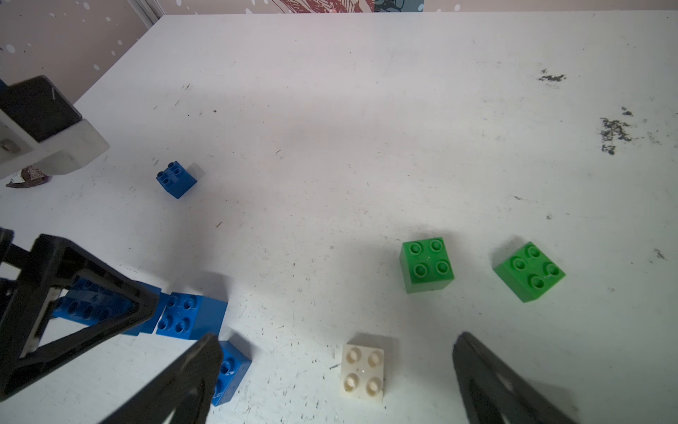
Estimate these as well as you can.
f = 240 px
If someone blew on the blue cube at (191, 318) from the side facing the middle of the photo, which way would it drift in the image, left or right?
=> left
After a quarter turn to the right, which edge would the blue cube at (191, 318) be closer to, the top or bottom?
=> top
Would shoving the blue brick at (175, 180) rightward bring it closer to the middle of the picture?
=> yes
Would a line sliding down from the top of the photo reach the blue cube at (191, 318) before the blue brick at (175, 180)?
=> no
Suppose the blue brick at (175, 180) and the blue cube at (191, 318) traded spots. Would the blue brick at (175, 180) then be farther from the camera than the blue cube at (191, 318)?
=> no
